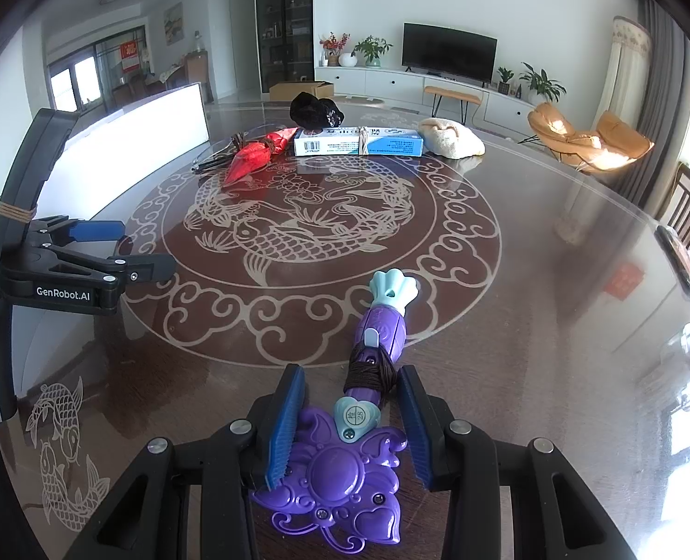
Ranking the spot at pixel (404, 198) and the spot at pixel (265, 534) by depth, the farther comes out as the spot at pixel (404, 198).
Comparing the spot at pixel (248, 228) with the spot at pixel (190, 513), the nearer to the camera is the spot at pixel (190, 513).
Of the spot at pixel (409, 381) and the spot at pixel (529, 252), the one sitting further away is the spot at pixel (529, 252).
